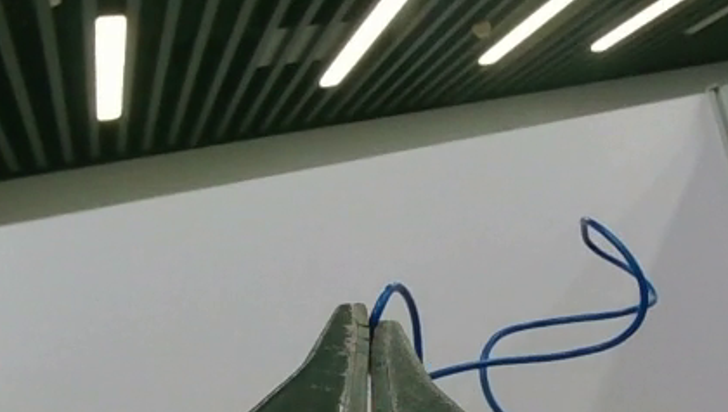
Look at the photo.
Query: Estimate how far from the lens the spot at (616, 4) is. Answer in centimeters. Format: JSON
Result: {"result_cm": 414.3}
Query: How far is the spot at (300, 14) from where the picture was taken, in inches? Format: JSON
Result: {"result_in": 145.3}
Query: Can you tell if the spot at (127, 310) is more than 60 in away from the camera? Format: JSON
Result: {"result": false}
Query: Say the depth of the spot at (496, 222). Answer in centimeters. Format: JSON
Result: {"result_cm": 84.9}
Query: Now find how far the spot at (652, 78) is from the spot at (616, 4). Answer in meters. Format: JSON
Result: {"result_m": 1.133}
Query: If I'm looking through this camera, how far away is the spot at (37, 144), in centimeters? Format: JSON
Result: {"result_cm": 418.5}
